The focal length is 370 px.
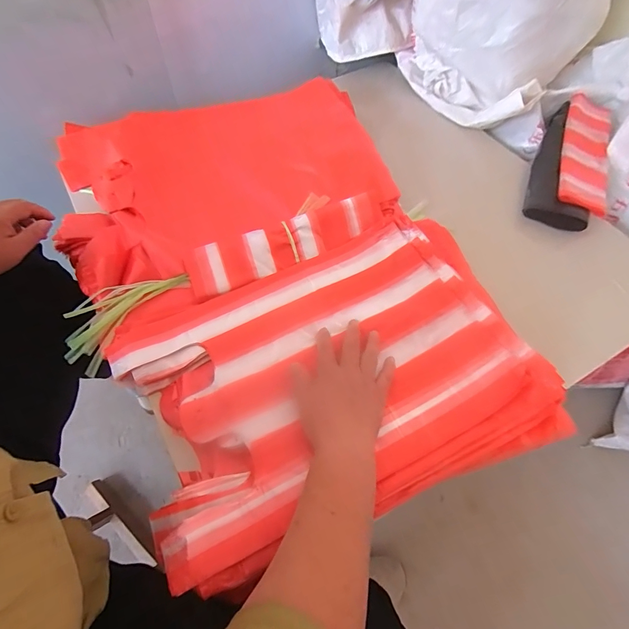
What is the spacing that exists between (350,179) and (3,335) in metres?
0.596

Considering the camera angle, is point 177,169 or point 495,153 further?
point 495,153

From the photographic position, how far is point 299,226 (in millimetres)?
556

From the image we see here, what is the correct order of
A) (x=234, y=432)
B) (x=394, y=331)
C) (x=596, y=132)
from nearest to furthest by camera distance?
(x=234, y=432) → (x=394, y=331) → (x=596, y=132)

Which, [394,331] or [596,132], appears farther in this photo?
[596,132]

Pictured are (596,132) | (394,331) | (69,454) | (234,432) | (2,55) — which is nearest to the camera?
(234,432)

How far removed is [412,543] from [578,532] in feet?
1.123

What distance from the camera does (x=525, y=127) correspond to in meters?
0.746

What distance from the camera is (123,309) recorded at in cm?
50.9

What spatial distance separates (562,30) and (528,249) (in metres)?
0.376

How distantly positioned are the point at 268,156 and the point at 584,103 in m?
0.616

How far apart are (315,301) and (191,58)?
67.0 centimetres

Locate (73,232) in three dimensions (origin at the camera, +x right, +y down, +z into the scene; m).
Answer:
(-0.394, -0.133, 0.567)

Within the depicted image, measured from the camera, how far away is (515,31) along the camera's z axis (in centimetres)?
68.0

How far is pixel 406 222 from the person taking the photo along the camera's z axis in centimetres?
54.7

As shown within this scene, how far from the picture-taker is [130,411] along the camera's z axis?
85.7cm

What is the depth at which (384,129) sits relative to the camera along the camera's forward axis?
84.5 cm

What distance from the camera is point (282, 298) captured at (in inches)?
20.68

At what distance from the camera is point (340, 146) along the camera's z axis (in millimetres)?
637

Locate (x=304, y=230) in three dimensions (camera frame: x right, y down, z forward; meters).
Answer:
(-0.017, -0.127, 0.556)

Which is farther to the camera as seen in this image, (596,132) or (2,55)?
(596,132)

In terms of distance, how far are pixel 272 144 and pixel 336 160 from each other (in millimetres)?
119

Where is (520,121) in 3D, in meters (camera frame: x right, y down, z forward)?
(0.392, -0.371, 0.747)
